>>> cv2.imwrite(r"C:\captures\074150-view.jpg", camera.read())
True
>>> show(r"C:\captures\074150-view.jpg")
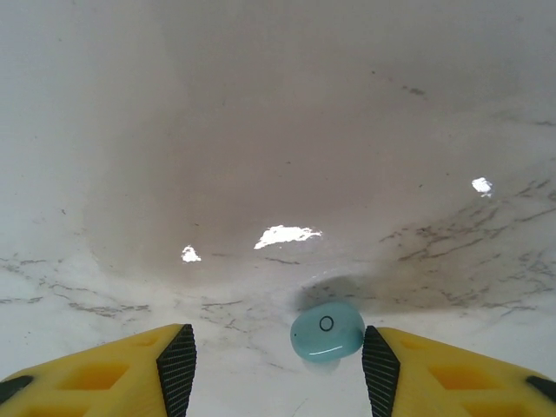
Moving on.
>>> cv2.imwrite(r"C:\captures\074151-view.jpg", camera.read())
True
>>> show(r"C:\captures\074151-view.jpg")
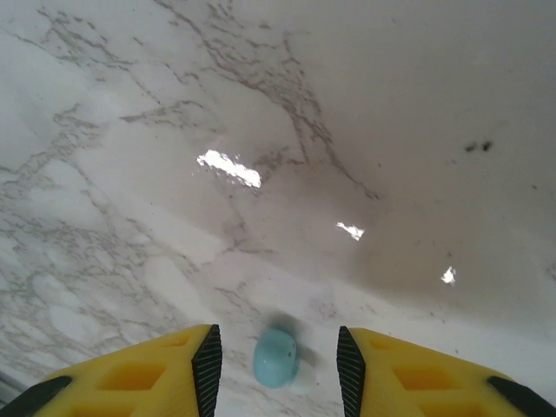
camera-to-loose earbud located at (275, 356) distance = 0.11 m
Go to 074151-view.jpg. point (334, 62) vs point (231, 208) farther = Point (231, 208)
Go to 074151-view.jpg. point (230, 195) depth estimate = 0.10 m
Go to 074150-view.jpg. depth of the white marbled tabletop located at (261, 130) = 0.08 m
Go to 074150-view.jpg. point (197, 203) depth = 0.09 m
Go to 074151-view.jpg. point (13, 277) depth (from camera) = 0.16 m
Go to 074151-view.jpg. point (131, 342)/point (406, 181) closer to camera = Point (406, 181)
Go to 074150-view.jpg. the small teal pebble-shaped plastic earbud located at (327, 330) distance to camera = 0.09 m
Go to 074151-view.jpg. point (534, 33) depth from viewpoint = 0.07 m
